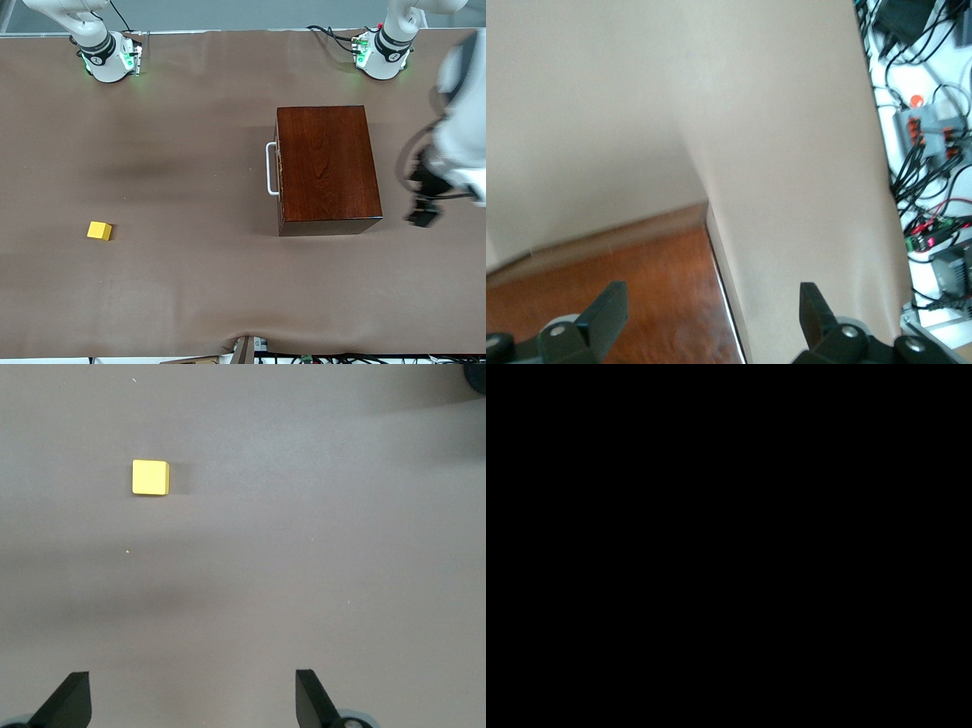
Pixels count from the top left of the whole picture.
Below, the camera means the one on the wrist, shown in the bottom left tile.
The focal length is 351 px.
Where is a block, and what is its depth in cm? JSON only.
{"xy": [150, 477], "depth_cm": 52.0}
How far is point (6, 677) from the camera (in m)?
0.632
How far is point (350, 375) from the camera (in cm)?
54.2
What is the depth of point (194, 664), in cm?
62.4
